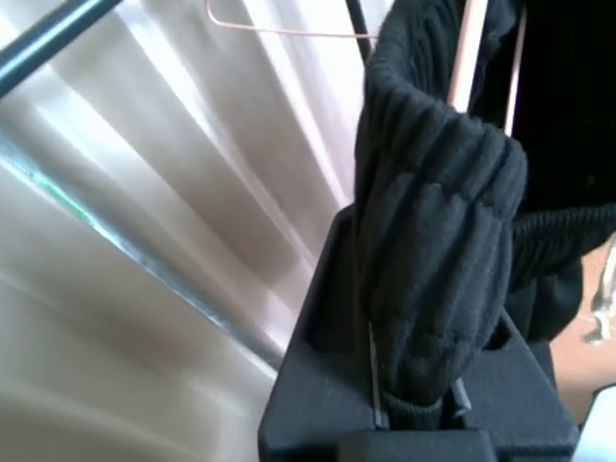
Of the point at 111,402 and the point at 137,27, the lower depth value goes to the point at 137,27.
For the point at 14,242 versus the point at 326,52, closer to the camera is the point at 14,242.
The camera sees the point at 71,310 at a depth of 29 in.
Of the point at 148,97 and the point at 119,394, the lower depth value goes to the point at 148,97.
